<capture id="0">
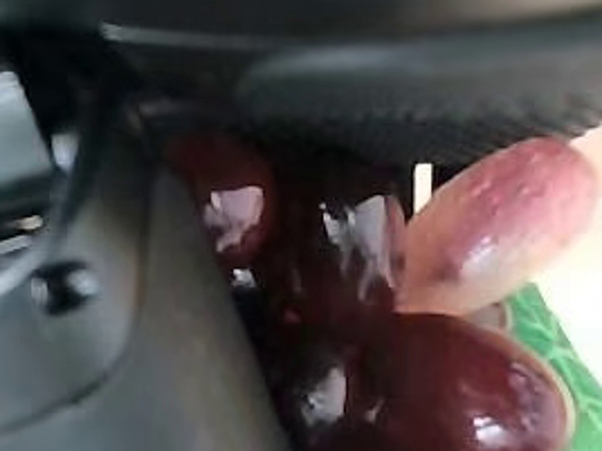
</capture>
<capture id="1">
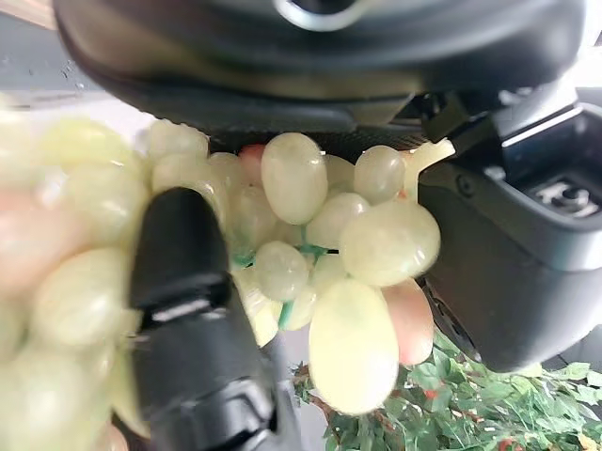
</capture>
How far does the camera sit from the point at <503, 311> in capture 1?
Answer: ~0.068 meters
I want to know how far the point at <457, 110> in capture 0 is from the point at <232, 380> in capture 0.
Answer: ~0.035 meters
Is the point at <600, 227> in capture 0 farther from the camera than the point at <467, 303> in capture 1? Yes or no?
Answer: yes
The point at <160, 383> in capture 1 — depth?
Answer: ~0.058 meters
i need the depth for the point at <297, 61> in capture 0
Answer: ~0.059 meters
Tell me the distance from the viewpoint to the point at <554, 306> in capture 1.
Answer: ~0.059 meters
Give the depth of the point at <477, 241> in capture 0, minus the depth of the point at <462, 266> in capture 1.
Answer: 0.024 meters
